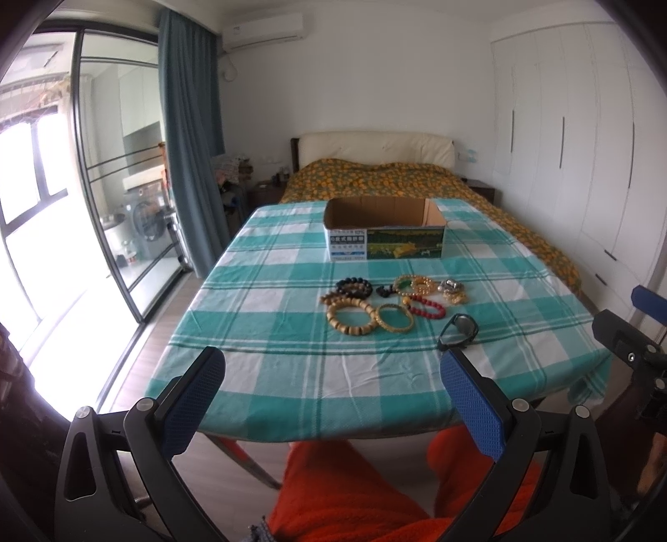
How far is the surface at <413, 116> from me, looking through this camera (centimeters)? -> About 225.3 cm from the camera.
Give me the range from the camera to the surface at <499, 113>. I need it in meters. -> Around 2.050 m.
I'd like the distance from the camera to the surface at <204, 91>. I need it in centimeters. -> It's roughly 178.8 cm from the lens.
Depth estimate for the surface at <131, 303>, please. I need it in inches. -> About 53.8 in.
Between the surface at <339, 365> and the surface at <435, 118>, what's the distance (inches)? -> Looks like 113.1 in.
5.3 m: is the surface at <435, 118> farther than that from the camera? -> no
